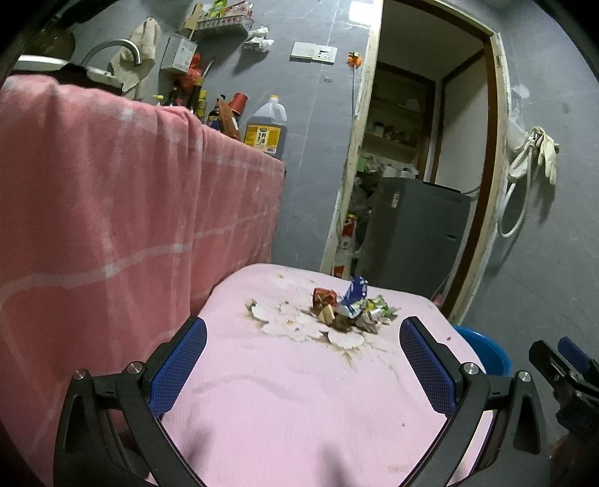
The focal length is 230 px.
Give me the direct distance from the spot at (413, 322) to the large oil jug at pixel (267, 129).
=> The spot at (413, 322) and the large oil jug at pixel (267, 129) sit about 0.752 m from each other.
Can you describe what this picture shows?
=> A gripper with two dark jaws reaches over a pink-covered surface with a pile of crumpled wrappers, in a grey-walled room with a doorway behind.
I'd like the distance from the camera to the large oil jug at pixel (267, 129).
=> Seen from the camera, the large oil jug at pixel (267, 129) lies at a depth of 0.683 m.
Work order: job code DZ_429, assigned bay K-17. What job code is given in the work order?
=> The job code is DZ_429.
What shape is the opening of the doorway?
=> A tall rectangle, curved by the lens
From the camera's point of view, is the spot at (257, 395) or the spot at (397, 320) farther away?
=> Of the spot at (397, 320) and the spot at (257, 395), the one with the larger depth is the spot at (397, 320).
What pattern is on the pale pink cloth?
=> Large pale flowers
Give the 3D distance separating the spot at (291, 170) and the spot at (473, 227).
=> The Euclidean distance from the spot at (291, 170) to the spot at (473, 227) measures 0.911 m.
